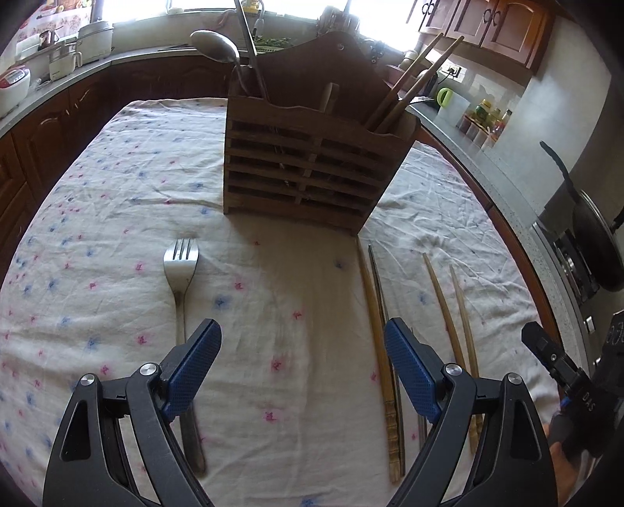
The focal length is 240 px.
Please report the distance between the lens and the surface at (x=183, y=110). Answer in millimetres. Approx. 351 millimeters.
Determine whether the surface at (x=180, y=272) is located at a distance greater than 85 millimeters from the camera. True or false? True.
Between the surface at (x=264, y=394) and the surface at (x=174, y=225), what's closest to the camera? The surface at (x=264, y=394).
